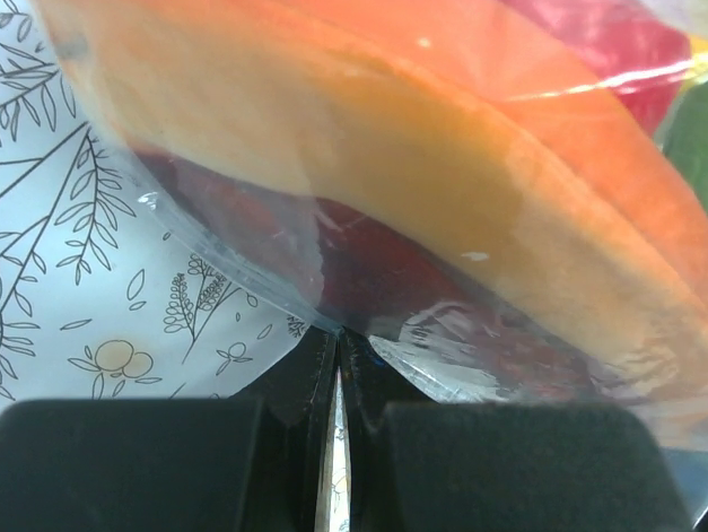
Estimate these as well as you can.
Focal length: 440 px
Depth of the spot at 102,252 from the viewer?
~11.4 cm

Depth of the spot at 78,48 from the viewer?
~9.1 cm

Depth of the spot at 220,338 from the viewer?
~14.1 cm

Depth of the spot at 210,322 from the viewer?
~13.7 cm

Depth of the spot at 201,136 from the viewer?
~9.4 cm

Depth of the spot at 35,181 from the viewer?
~10.1 cm

